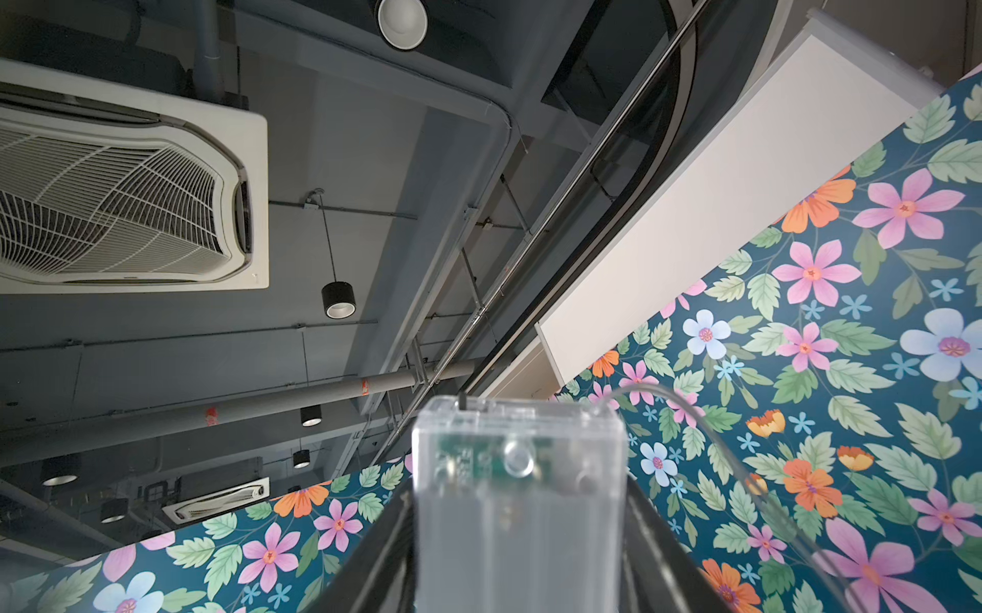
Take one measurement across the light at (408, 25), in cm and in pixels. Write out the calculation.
True size: about 13.9 cm
Opposite edges: (378, 25), (427, 25)
Size in the image = 427 - 378 = 49 px
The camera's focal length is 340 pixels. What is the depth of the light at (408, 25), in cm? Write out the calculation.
Depth = focal length * true size / size in the image = 340 * 13.9 / 49 = 96.4 cm
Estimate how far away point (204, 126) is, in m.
1.07
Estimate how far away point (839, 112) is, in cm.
58.0
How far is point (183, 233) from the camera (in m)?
1.29
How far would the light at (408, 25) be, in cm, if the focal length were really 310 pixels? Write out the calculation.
Depth = focal length * true size / size in the image = 310 * 13.9 / 49 = 87.9 cm
